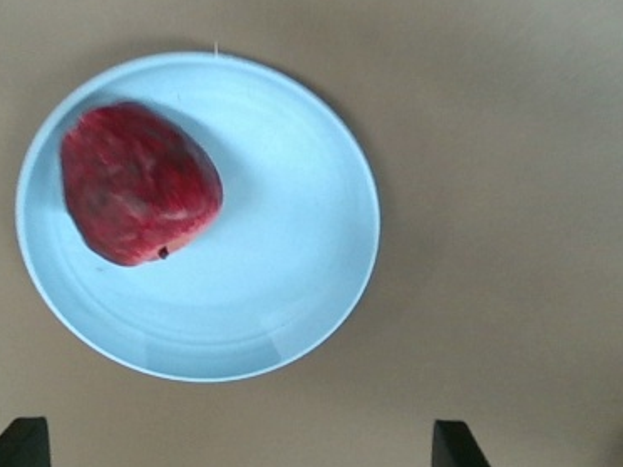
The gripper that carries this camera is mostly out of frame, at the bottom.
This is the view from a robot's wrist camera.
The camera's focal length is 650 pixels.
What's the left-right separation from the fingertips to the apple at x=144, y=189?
left: 5.3 cm
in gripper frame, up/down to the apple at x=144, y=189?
up: 6.1 cm
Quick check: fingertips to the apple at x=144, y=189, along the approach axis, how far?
14.2 cm
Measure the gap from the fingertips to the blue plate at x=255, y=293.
23.6 cm
